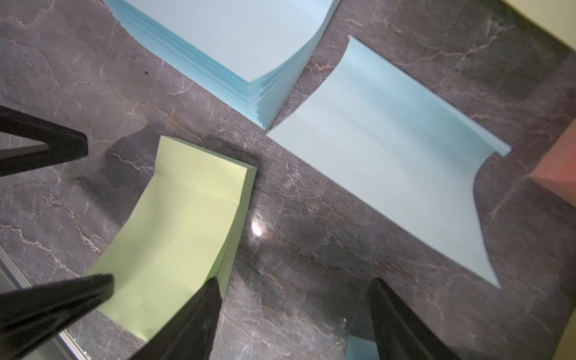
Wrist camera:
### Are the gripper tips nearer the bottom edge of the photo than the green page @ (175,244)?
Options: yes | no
yes

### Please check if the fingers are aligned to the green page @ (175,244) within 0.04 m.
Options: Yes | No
No

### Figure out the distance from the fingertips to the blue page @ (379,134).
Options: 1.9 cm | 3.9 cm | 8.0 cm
8.0 cm

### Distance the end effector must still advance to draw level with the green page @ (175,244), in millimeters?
10 mm

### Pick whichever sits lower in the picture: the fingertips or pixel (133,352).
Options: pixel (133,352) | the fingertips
pixel (133,352)

